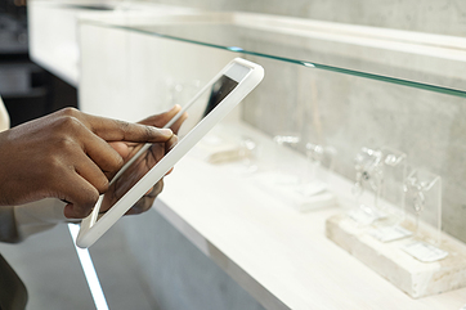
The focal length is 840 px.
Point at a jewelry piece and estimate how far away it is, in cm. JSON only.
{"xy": [367, 170], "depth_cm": 112.8}
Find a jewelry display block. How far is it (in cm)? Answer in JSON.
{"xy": [403, 261], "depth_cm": 95.9}
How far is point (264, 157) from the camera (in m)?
1.40
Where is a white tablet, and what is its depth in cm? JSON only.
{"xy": [207, 120], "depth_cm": 76.4}
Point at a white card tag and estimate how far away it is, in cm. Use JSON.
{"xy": [425, 252], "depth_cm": 98.3}
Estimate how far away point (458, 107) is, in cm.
114.0
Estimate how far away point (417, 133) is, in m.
1.23
